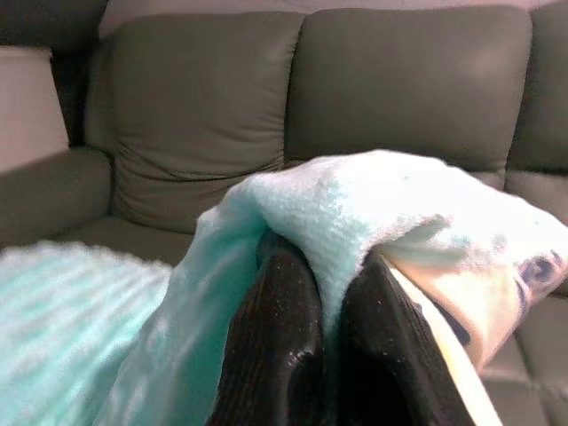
I want the one farther from the camera, the spot at (x=398, y=262) or the spot at (x=422, y=66).

spot at (x=422, y=66)

Find the distance between the spot at (x=305, y=280) and the camera. Give it in inches.

2.6

camera to the spot at (x=196, y=249) distance pls
Give it in inches.

4.7

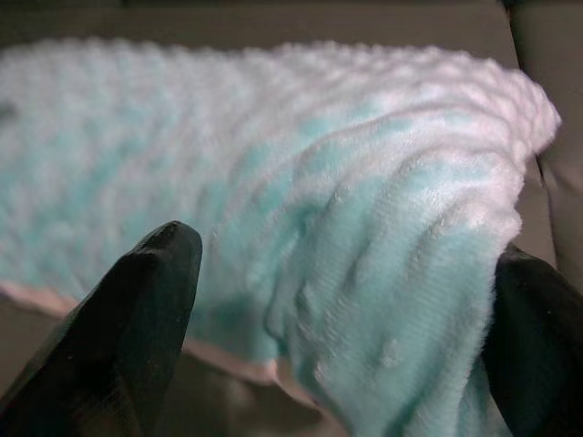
Find the distance between the spot at (x=323, y=318) and the camera. Give it in inches.

3.5

camera to the spot at (x=289, y=320) distance pls
Give it in inches.

4.1

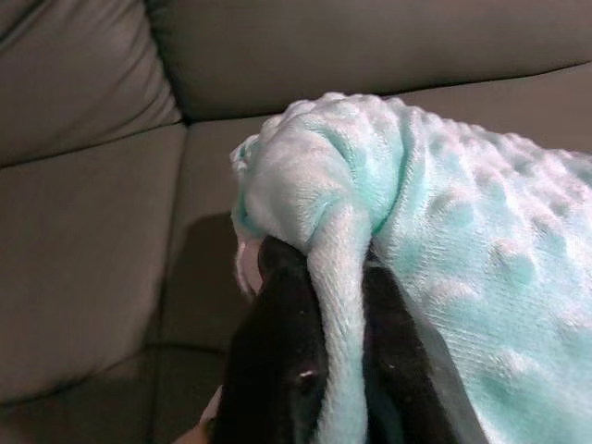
Find the distance between the spot at (x=489, y=398) and the camera. Give it in inches.

3.1

camera to the spot at (x=79, y=27) distance pls
Give it in inches.

16.5

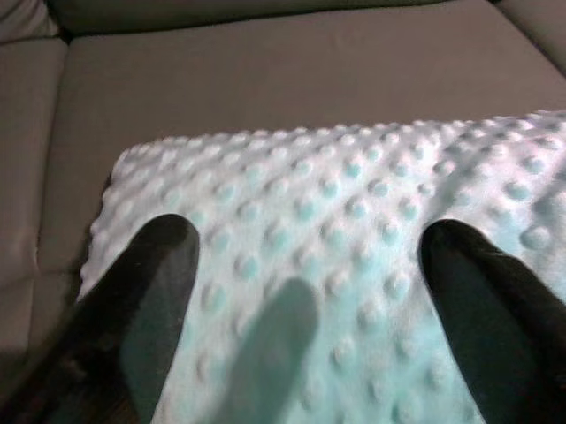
Find the distance between the spot at (x=173, y=107) and the camera. Give it in inches.

13.8

camera to the spot at (x=168, y=119) distance pls
Give it in inches.

13.4

